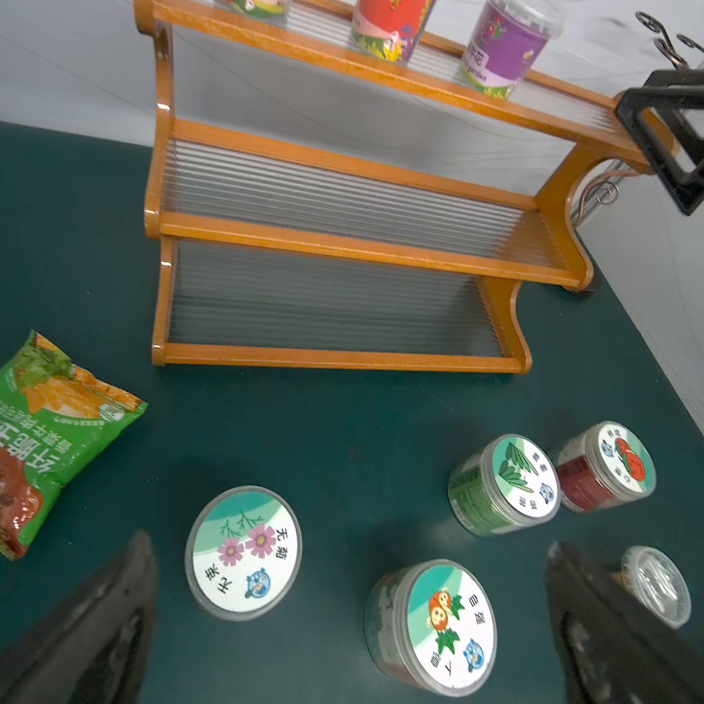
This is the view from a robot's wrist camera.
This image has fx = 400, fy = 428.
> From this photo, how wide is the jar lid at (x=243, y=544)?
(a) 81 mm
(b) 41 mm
a
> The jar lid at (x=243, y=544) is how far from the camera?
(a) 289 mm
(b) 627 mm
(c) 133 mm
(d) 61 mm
a
